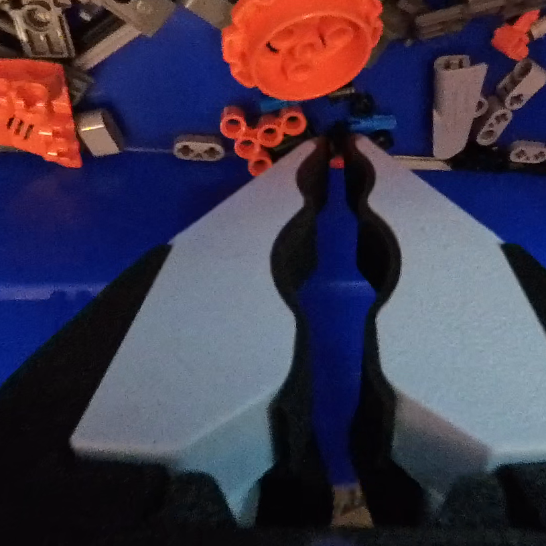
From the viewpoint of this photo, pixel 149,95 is 15.6 centimetres away.
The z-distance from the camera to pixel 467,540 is 5.3 centimetres.
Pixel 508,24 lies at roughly 13.9 centimetres from the camera.
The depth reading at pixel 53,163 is 16.8 centimetres.
